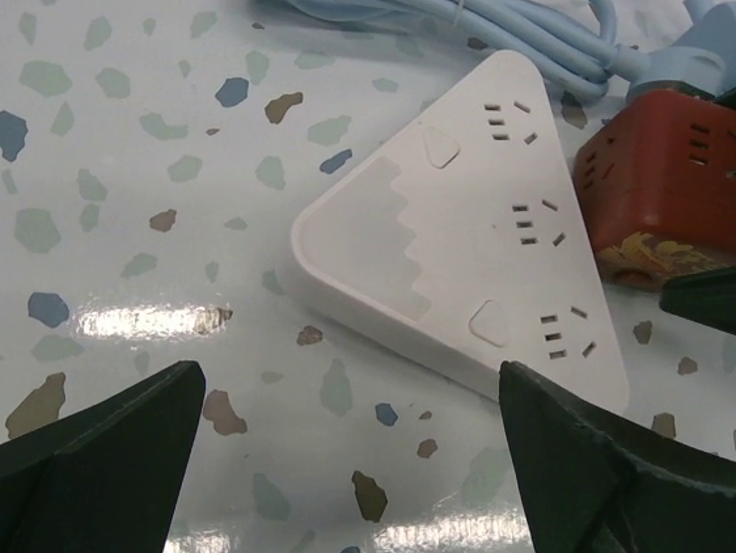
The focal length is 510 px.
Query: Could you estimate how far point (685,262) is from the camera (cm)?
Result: 18.2 centimetres
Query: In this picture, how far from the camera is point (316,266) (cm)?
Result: 15.8 centimetres
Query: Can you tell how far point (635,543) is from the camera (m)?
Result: 0.071 metres
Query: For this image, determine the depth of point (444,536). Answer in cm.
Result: 18.9 centimetres
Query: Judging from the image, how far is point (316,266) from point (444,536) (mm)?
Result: 115 millimetres
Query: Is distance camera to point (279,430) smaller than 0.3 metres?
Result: yes
